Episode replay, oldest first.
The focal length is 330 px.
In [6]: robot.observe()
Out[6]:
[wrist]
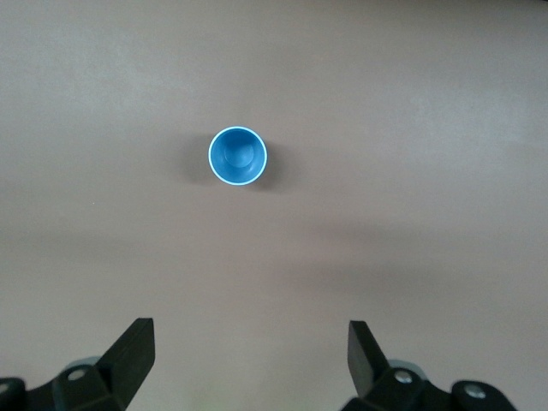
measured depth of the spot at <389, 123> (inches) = 22
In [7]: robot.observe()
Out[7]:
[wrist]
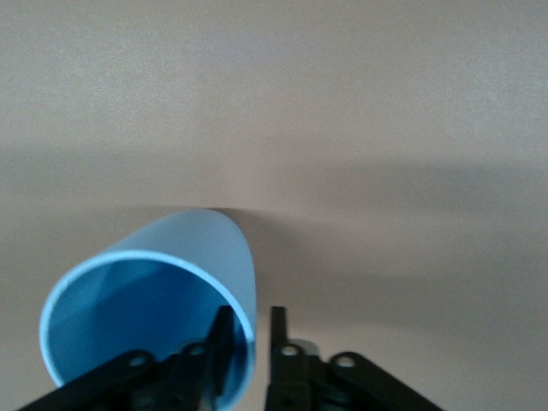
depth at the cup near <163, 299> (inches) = 8
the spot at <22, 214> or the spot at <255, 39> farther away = spot at <22, 214>
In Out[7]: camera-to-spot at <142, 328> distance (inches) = 7
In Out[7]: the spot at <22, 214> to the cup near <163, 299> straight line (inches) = 5
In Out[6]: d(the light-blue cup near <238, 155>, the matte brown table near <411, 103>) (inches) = 12
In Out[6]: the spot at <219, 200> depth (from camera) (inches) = 22
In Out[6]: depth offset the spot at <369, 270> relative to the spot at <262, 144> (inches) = 6
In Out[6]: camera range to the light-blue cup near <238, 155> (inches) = 22
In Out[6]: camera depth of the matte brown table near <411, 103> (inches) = 22
